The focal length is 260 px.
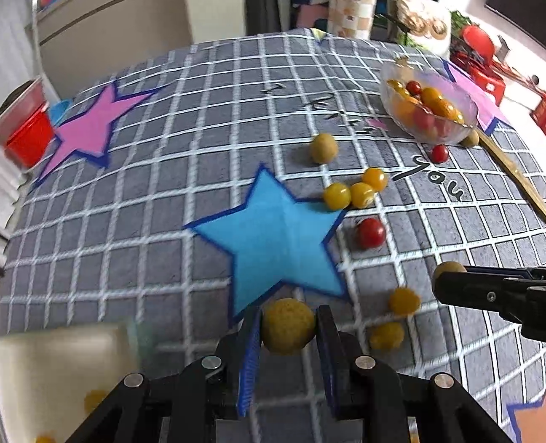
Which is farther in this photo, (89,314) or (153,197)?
(153,197)

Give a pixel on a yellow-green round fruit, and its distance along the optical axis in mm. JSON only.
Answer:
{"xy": [287, 326], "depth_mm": 104}

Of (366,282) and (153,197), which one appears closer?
(366,282)

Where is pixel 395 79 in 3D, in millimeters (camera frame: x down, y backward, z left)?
(-177, -257, -145)

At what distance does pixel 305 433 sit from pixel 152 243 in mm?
181

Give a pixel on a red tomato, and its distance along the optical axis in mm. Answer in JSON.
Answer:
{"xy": [370, 232], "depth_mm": 175}

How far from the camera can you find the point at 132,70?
36.0cm

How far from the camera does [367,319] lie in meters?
0.160

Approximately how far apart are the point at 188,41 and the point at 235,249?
5.085ft

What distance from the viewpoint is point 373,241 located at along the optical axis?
6.90 inches

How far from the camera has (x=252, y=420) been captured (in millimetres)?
129

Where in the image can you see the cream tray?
(34,362)

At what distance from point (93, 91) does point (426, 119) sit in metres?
0.513

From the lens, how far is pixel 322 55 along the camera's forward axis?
34.8cm

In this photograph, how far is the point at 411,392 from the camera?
5.8cm

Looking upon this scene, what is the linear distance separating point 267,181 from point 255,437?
0.643 ft

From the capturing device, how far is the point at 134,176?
23.2 cm

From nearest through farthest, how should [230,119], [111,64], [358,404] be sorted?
1. [358,404]
2. [230,119]
3. [111,64]

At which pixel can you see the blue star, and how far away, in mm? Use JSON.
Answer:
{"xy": [274, 236], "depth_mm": 194}

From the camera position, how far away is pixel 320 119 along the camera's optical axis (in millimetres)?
259

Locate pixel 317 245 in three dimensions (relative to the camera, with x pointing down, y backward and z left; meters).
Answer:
(0.018, -0.189, -0.032)
